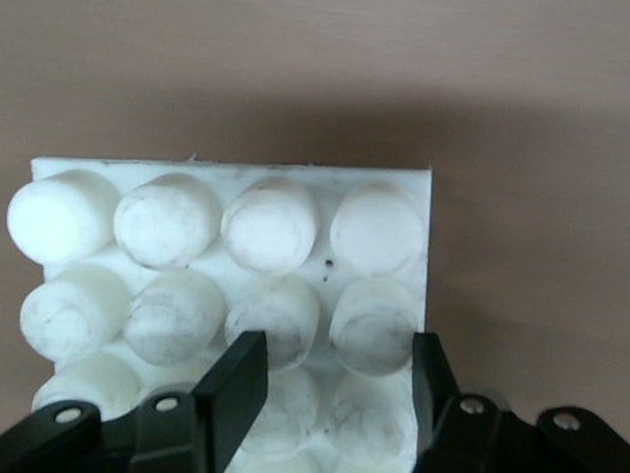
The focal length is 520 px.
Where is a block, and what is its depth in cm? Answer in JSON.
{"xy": [167, 258], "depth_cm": 14.7}
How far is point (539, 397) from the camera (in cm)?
17.9
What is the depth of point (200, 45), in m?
0.161
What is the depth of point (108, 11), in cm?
16.0
